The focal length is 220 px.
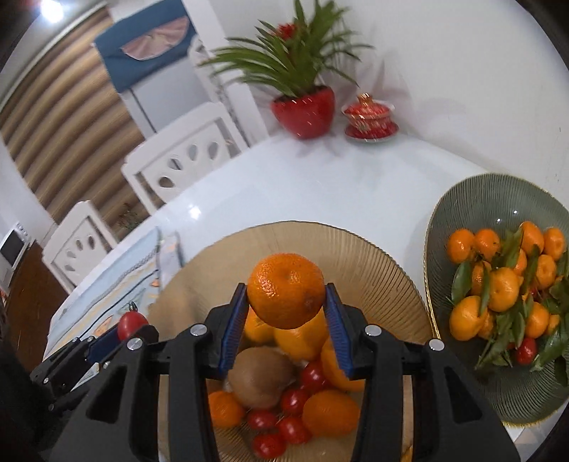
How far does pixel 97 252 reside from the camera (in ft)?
1.862

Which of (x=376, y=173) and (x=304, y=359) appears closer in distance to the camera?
(x=304, y=359)

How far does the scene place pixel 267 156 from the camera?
1.648 feet

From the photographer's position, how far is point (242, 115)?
654 millimetres

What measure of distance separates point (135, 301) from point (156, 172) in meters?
0.414

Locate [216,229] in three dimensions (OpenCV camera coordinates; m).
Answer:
(-0.119, -0.009, 0.372)

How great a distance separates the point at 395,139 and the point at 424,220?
238 millimetres

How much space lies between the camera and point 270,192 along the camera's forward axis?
1.298 ft

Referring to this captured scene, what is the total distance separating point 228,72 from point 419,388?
74.4cm

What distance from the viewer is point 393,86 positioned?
0.340 metres

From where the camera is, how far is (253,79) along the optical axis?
38.5 centimetres

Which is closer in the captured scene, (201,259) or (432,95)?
(201,259)

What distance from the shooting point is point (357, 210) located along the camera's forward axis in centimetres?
30.2

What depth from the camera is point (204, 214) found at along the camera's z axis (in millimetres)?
420

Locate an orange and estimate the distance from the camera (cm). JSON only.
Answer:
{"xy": [286, 290], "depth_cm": 10.3}

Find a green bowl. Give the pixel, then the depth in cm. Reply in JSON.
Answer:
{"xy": [462, 213], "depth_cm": 17.7}

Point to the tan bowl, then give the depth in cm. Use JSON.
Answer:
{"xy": [373, 259], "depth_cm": 17.1}

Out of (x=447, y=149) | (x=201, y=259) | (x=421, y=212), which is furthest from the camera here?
(x=447, y=149)

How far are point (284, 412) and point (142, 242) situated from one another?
46.2cm

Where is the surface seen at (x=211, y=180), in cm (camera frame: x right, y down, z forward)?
(-18.3, -13.6, 51.7)
